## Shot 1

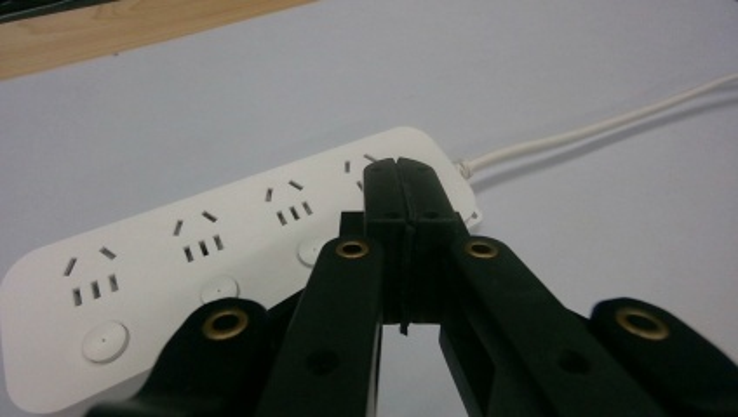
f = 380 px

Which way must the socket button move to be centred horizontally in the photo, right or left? right
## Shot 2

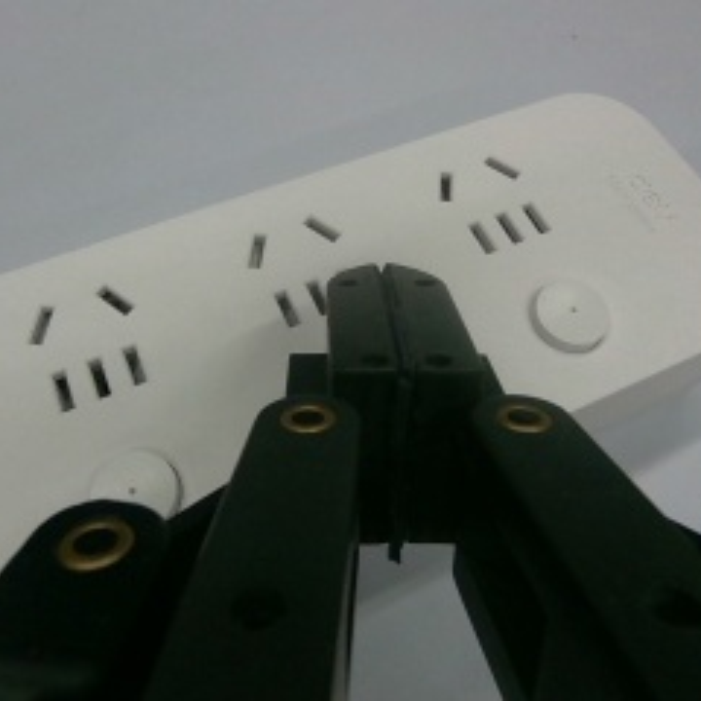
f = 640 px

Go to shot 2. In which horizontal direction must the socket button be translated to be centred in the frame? left
